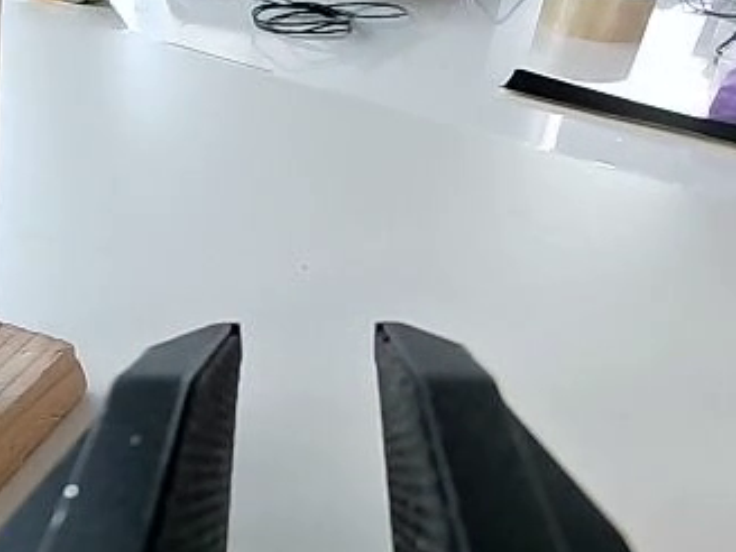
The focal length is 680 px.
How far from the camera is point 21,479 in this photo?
0.214 m

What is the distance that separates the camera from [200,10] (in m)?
0.690

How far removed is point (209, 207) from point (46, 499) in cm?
32.2

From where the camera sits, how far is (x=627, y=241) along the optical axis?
38.7 cm

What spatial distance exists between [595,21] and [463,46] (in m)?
0.157

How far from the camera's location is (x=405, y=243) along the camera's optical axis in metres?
0.362

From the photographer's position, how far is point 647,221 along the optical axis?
0.410 m

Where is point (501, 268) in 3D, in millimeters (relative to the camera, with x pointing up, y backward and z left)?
(4, -353, -68)

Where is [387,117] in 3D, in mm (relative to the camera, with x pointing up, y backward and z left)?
(116, -507, -13)

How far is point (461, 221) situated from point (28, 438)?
25.2 cm

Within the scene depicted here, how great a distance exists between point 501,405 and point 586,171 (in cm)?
41.5

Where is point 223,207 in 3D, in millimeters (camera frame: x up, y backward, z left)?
(38, -375, 80)

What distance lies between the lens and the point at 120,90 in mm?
499

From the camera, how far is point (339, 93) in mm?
538

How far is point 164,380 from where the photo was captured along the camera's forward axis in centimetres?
7.7

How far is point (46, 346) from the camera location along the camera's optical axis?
0.232m
